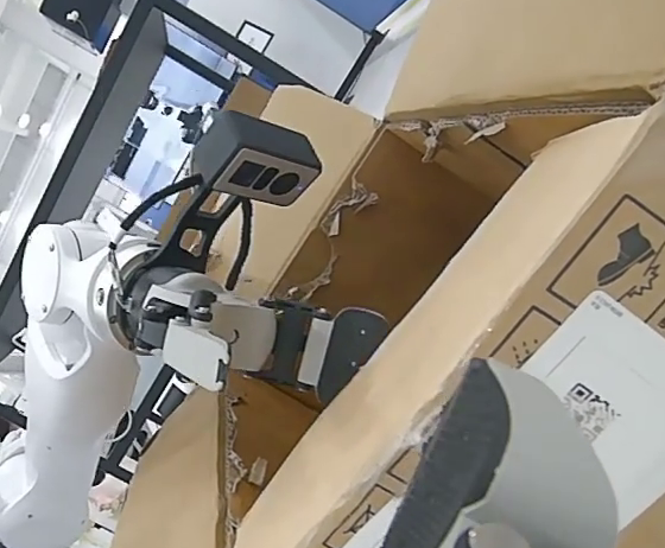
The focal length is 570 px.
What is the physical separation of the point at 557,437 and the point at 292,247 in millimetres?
397

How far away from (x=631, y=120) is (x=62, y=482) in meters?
0.470

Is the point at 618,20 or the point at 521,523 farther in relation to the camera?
the point at 618,20

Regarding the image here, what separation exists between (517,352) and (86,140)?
92.7 cm

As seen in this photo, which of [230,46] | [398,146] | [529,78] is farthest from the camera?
[230,46]

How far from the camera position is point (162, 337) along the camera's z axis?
29.9cm

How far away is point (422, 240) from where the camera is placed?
485 millimetres

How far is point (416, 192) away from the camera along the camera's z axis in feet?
1.561

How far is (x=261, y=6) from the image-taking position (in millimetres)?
4179

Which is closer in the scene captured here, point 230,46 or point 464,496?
point 464,496

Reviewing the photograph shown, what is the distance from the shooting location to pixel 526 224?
0.213 metres

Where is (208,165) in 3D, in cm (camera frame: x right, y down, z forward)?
(-6.9, -5.8, 31.9)

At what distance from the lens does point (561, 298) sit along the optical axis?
191 millimetres

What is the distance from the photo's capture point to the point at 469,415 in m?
0.095

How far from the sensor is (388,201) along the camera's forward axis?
474 millimetres

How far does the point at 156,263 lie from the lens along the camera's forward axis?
349 mm

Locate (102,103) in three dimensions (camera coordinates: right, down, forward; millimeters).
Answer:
(-387, -286, 939)

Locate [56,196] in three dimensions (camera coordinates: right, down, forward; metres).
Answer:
(-0.470, -0.130, 0.921)

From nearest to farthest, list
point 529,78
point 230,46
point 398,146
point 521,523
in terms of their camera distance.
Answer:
point 521,523
point 529,78
point 398,146
point 230,46

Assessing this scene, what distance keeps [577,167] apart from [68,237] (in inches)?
12.34

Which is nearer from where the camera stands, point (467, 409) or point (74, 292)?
point (467, 409)

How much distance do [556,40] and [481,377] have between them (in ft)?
0.640

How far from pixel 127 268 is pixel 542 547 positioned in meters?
0.312
